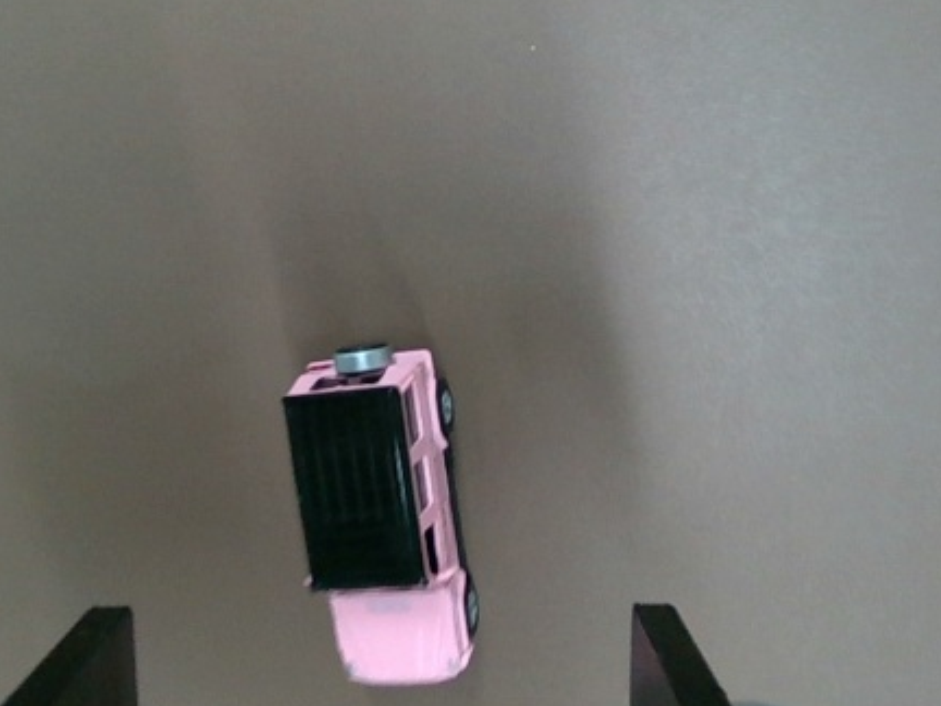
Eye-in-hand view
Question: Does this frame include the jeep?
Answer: Yes

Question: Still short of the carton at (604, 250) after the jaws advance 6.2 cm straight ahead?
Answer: Not in frame

